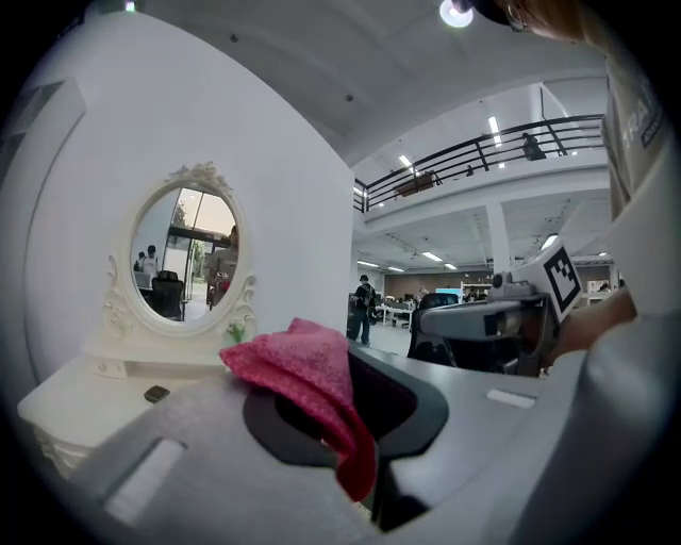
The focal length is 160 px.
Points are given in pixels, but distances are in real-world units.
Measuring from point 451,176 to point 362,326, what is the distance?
393.7 centimetres

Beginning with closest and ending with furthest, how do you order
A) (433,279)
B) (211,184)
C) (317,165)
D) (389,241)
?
1. (211,184)
2. (317,165)
3. (389,241)
4. (433,279)

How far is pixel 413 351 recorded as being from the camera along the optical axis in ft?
4.097

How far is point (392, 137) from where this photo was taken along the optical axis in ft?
11.205

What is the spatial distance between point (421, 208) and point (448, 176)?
0.937m

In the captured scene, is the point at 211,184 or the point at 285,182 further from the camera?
the point at 285,182

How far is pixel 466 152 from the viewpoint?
2.071 metres

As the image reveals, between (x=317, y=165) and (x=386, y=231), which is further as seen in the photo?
(x=386, y=231)

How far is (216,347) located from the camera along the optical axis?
1.735 feet

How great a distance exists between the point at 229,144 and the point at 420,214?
2.884 meters

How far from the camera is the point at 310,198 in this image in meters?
0.934

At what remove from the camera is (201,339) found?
511mm

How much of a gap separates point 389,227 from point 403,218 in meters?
0.364

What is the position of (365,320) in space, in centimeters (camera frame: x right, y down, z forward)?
(66.5, 131.5, 389.1)

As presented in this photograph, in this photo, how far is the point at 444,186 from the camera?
217.8 cm

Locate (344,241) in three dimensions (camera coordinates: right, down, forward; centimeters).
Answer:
(3.6, -19.4, 110.8)

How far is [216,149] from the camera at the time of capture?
1.858 ft

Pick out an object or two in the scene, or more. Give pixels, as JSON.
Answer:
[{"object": "pink cloth", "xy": [303, 367]}]
